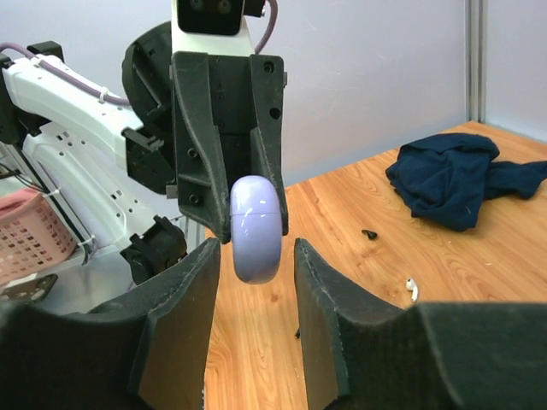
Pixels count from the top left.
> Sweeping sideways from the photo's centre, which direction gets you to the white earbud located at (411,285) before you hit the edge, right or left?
Right
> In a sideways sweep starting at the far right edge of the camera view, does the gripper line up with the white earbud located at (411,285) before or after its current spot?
Before
